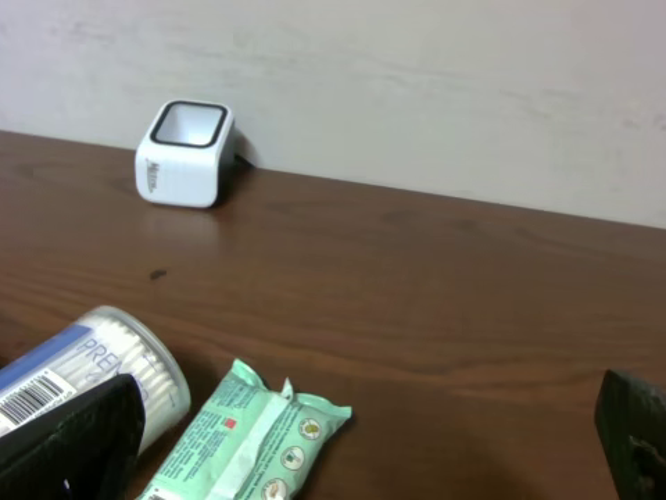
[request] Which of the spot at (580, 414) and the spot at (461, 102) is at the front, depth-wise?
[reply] The spot at (580, 414)
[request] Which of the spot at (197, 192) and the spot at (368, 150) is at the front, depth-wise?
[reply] The spot at (197, 192)
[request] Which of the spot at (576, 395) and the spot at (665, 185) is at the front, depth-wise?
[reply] The spot at (576, 395)
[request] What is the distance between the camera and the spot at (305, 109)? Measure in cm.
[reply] ~58.2 centimeters
